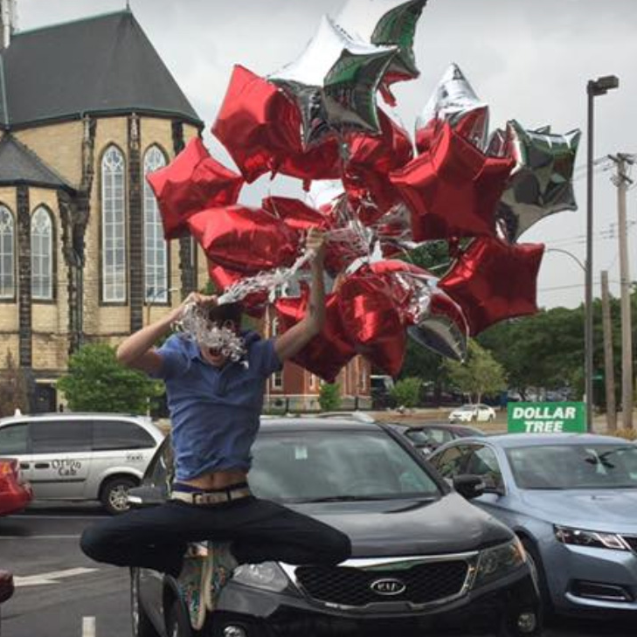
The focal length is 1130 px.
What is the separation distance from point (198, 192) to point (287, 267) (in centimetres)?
49

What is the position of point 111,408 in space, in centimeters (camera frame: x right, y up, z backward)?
(-969, -421, -5268)

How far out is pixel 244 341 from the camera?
465 centimetres

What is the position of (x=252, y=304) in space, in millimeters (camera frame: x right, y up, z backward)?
(-274, 58, -4642)

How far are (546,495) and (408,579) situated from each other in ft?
10.8

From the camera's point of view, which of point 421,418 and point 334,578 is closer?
point 334,578

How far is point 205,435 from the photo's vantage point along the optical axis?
4.58 metres

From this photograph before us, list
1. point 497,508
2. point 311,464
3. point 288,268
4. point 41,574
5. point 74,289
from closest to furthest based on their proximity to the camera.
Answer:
point 288,268, point 311,464, point 497,508, point 41,574, point 74,289

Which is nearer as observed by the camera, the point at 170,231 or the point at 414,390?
the point at 170,231

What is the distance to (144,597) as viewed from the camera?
7.03 metres

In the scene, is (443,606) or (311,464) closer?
(443,606)

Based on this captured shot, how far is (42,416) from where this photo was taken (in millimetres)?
17499

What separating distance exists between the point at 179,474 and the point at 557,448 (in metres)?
5.23

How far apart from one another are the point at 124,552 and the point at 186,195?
1.46m

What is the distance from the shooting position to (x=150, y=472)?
7619 mm

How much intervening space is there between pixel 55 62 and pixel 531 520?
240 feet

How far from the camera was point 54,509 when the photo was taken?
18.6 meters

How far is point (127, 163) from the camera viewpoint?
226ft

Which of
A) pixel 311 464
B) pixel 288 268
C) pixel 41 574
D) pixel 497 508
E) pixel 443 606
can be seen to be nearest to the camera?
pixel 288 268

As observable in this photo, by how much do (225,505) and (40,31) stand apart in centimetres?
7925

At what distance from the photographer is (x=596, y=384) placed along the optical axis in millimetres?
57108

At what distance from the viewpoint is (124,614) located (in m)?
9.21

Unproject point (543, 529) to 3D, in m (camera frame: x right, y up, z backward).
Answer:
(1.57, -1.47, -7.85)
